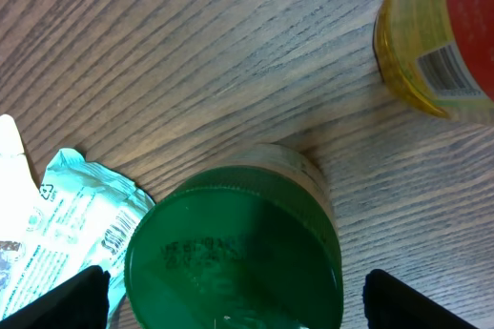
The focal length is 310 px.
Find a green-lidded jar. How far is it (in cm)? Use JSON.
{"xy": [233, 273], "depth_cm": 8.4}
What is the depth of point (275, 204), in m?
0.080
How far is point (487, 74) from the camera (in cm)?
6.6
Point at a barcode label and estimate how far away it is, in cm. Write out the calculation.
Position in the image: (451, 82)
Endpoints: (433, 51), (461, 98)
Apparent size = √((461 - 433)² + (98 - 51)²) = 55 px
Actual size ≈ 1.5 cm
Depth = focal length × actual size / apparent size = 310 × 1.5 / 55 = 8.5 cm
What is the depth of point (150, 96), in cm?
17.0
